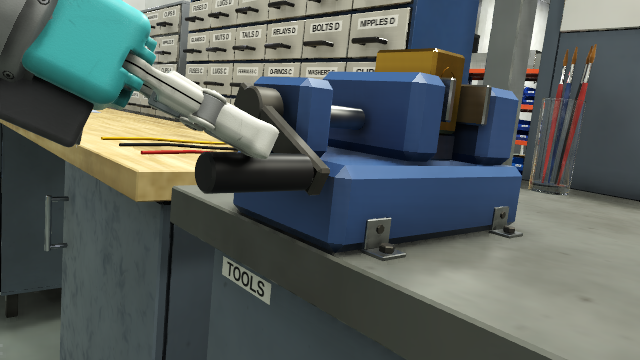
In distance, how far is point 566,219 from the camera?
555 mm

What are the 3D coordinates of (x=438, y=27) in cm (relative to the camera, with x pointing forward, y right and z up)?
(96.1, 23.5, 30.2)

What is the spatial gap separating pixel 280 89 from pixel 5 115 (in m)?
0.186

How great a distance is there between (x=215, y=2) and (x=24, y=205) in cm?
113.2

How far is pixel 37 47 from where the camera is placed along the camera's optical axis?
0.589 feet

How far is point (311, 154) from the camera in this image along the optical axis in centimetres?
29.3

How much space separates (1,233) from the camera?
6.127ft

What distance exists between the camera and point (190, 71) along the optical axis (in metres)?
1.619

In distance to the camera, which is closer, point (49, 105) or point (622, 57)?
point (49, 105)

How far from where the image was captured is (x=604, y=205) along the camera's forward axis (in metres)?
0.707

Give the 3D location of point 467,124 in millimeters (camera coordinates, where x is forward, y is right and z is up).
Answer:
(433, 132, 50)

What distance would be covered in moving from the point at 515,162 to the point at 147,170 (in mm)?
8684

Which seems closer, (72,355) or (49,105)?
(49,105)

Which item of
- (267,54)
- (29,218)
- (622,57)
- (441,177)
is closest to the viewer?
(441,177)

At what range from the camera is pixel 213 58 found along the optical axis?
149.8 cm

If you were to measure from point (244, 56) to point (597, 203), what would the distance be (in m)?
0.971

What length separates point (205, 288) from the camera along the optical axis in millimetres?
700

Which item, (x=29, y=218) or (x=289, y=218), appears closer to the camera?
(x=289, y=218)

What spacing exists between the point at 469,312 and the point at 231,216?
231 millimetres

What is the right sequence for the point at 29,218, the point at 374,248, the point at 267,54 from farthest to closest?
1. the point at 29,218
2. the point at 267,54
3. the point at 374,248

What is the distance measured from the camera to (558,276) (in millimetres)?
328

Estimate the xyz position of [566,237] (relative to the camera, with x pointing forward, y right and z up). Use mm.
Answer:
(456, 232, -54)

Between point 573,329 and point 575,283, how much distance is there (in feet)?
0.283
